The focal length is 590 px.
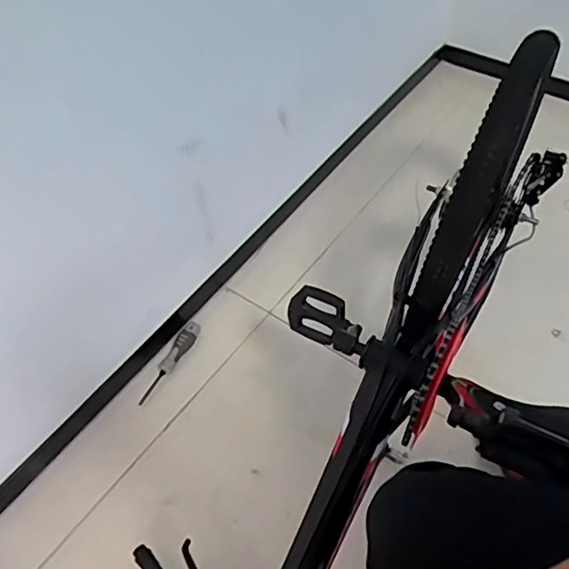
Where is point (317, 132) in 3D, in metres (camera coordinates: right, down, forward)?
(0.072, -0.328, 1.274)

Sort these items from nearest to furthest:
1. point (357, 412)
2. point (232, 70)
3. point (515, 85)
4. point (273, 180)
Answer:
1. point (357, 412)
2. point (515, 85)
3. point (232, 70)
4. point (273, 180)

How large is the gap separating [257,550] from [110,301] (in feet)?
1.715

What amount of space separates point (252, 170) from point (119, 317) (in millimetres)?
427

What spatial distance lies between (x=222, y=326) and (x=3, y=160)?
1.646 feet

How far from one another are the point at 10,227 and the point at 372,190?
745 mm

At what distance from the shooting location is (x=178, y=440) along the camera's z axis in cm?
109.0

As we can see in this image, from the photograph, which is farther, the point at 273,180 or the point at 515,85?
the point at 273,180

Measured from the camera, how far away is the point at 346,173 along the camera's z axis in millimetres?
1341

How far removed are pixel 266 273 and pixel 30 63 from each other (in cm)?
62.7

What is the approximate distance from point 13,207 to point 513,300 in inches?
36.92

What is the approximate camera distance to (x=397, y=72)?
1.245 metres

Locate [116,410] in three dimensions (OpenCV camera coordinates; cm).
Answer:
(-31.3, 23.5, 110.1)

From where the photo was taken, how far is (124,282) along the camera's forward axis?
114.5cm

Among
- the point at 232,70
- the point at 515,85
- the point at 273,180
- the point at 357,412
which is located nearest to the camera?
the point at 357,412

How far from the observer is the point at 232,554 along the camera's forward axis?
2.973 feet

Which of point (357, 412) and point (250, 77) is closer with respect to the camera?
point (357, 412)

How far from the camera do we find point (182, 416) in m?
1.112

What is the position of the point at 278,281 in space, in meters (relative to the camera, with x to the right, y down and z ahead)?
(-0.013, -0.008, 1.334)

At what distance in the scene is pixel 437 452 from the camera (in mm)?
954

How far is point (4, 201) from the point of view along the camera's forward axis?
1.018m

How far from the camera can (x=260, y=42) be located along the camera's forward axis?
46.85 inches

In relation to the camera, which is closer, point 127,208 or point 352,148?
point 127,208
